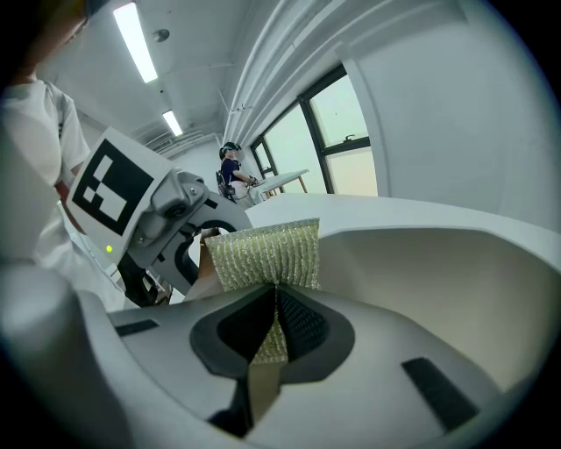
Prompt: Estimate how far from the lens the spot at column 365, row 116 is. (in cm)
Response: About 81.7 cm from the camera.

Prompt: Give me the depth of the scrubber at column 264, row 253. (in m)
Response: Depth: 0.116 m.

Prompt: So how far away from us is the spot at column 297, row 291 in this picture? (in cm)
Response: Approximately 8.7 cm.

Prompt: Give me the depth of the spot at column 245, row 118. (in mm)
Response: Roughly 2164 mm.

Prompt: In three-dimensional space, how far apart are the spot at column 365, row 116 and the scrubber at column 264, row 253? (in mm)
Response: I get 1352 mm.

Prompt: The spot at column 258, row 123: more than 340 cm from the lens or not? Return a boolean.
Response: False

